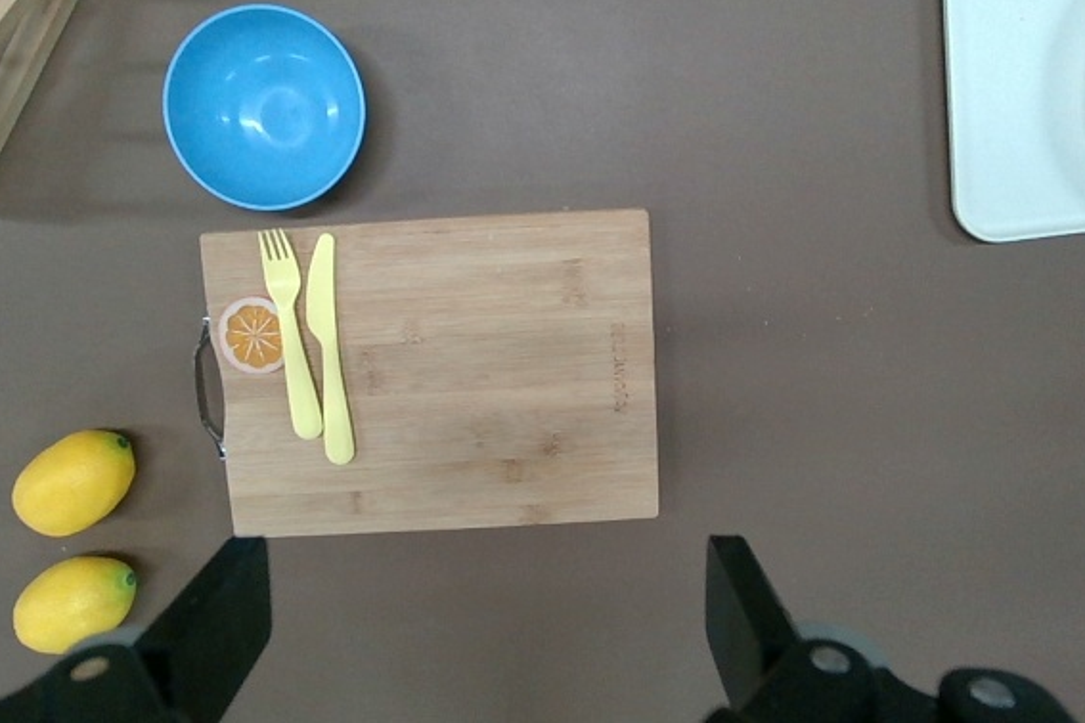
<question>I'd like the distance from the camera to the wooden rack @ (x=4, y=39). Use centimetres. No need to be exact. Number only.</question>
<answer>48</answer>
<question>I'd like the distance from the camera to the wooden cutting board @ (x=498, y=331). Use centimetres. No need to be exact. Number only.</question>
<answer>55</answer>
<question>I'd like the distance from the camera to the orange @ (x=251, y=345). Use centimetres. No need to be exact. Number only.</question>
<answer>55</answer>
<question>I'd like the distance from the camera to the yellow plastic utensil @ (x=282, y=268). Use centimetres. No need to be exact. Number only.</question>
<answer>54</answer>
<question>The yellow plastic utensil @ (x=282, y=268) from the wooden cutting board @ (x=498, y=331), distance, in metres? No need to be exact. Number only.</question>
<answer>0.16</answer>
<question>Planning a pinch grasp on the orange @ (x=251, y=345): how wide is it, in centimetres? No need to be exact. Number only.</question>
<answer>5</answer>
